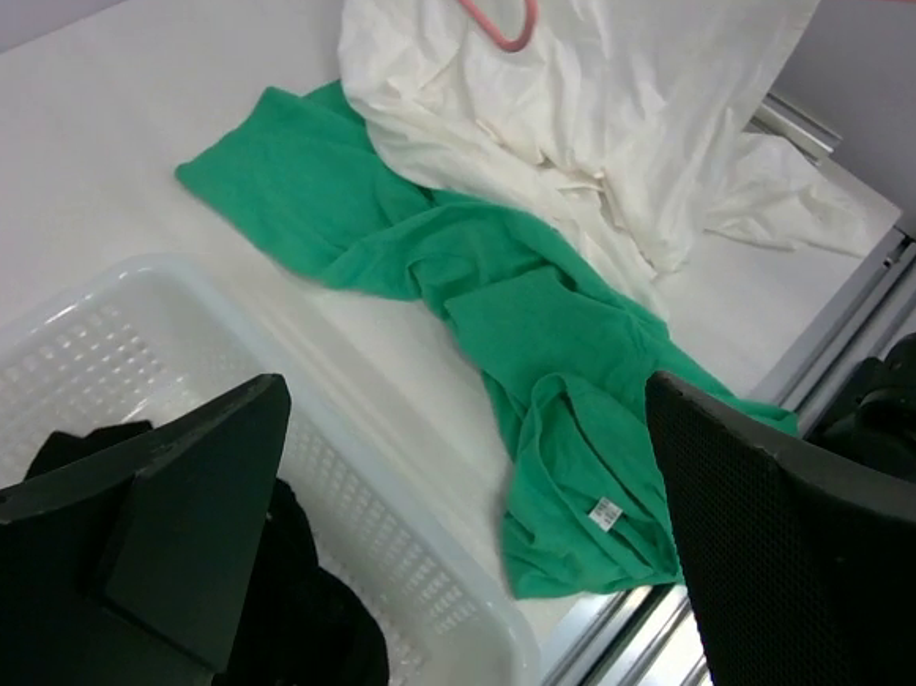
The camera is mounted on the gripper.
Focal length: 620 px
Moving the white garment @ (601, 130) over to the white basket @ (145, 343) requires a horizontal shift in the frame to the left.
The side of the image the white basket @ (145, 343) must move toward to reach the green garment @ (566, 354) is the right.
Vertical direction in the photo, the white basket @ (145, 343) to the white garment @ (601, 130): up.
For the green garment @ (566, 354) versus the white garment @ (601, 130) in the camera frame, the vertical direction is down.
